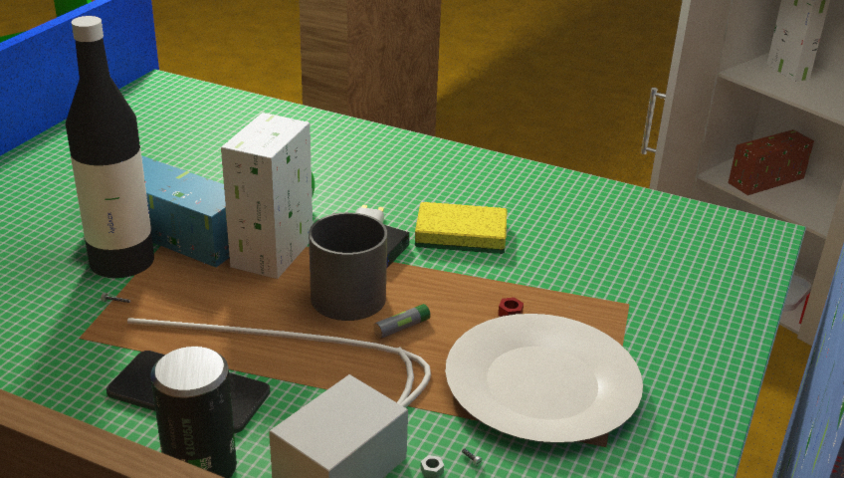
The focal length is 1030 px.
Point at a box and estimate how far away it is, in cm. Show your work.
Position in the image: (341, 435)
Edges: (275, 426), (407, 426)
Span in the image = 407 - 275 = 132 px
Actual span: about 12.1 cm
Depth = focal length * actual span / span in the image = 1030 * 12.1 / 132 = 94.4 cm
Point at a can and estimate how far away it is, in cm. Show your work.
Position in the image: (195, 409)
Edges: (157, 416), (231, 410)
Span in the image = sqrt((231 - 157)^2 + (416 - 410)^2) = 74 px
Actual span: about 6.3 cm
Depth = focal length * actual span / span in the image = 1030 * 6.3 / 74 = 87.7 cm
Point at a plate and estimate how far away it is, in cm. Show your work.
Position in the image: (543, 377)
Edges: (446, 368), (642, 387)
Span in the image = sqrt((642 - 446)^2 + (387 - 368)^2) = 197 px
Actual span: about 20.1 cm
Depth = focal length * actual span / span in the image = 1030 * 20.1 / 197 = 105.1 cm
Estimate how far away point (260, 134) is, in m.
1.171
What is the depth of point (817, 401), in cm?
92.3
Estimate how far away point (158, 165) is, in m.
1.288
